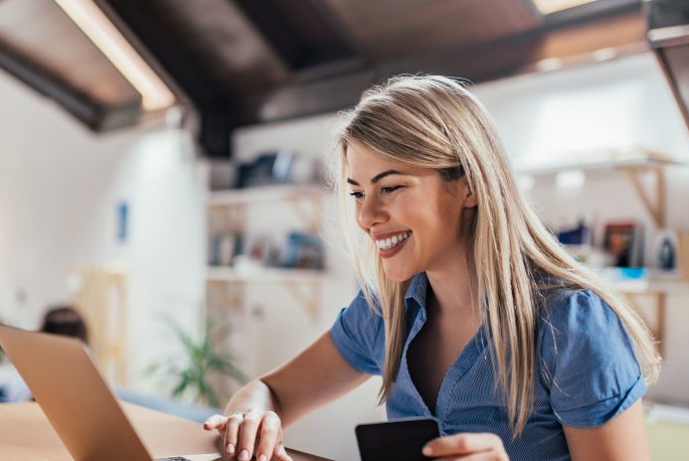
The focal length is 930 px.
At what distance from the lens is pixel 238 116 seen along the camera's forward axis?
5922 mm

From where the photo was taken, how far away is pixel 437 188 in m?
1.53

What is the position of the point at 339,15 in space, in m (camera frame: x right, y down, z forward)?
(-0.03, -1.07, 4.62)

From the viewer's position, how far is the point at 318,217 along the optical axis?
5232mm

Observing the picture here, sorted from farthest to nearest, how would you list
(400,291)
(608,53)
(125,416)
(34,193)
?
(34,193), (608,53), (400,291), (125,416)

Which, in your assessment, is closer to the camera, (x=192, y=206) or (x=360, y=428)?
(x=360, y=428)

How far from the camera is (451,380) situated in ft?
4.98

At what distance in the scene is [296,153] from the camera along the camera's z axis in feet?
17.6

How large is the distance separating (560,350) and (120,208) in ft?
19.2

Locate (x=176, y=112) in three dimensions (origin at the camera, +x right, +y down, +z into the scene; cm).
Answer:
(-111, -78, 607)

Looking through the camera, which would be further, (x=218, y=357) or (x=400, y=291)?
(x=218, y=357)

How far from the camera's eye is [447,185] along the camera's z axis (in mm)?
1540

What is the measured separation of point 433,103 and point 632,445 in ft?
1.98

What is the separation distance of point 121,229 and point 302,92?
7.36ft

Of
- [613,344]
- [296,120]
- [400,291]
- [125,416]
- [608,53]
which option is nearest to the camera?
[125,416]

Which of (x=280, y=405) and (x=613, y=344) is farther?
(x=280, y=405)

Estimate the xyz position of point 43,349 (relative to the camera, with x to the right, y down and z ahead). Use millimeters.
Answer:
(-365, 145, 1118)

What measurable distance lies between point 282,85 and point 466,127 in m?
4.04

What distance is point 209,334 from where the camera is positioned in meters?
5.88

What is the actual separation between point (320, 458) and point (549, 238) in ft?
1.71

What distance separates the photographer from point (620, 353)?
4.54 feet

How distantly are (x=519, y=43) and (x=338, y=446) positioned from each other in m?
2.17

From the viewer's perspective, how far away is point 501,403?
1.46m
